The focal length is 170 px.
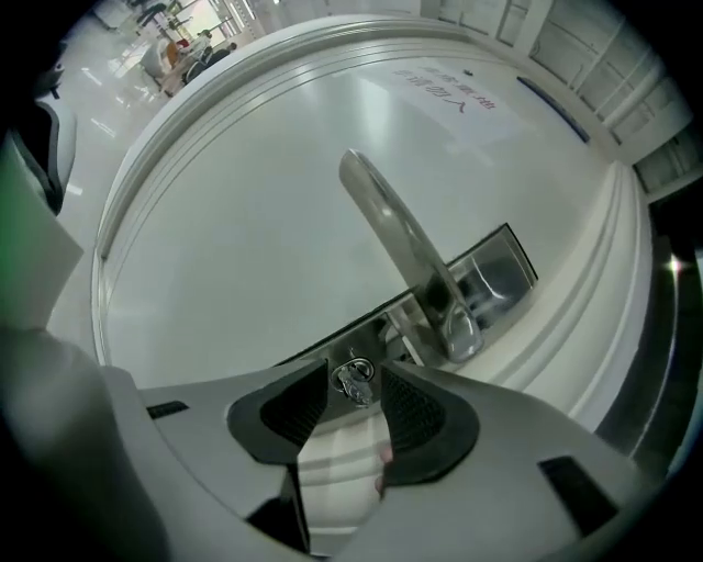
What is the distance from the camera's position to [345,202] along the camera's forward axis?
155mm

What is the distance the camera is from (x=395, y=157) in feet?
0.51

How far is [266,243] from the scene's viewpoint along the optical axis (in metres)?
0.16

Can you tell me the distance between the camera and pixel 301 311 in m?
0.15

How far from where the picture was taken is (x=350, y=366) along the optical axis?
12.4 centimetres

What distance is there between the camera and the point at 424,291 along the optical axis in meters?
0.07

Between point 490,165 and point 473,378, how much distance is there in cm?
23.0

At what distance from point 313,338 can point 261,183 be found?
19.1 centimetres

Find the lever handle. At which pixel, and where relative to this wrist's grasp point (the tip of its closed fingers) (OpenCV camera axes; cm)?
(395,235), offset (2.8, -7.5, -2.8)

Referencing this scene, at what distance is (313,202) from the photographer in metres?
0.16

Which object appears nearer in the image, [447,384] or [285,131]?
[447,384]

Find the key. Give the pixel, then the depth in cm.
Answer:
[354,383], 12.4 cm

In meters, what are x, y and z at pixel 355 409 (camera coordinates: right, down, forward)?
(0.002, 0.111, 0.119)

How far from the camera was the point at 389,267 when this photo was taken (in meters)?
0.14

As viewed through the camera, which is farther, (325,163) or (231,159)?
(231,159)

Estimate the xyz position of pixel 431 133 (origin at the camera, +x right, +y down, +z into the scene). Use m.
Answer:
(0.098, -0.183, 0.155)

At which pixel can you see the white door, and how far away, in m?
(253,220), 0.167 m

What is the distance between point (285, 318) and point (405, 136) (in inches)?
9.70

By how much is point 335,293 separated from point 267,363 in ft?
0.33

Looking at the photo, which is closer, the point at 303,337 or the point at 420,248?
the point at 420,248

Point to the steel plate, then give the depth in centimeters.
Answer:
(500, 269), 12.2 centimeters
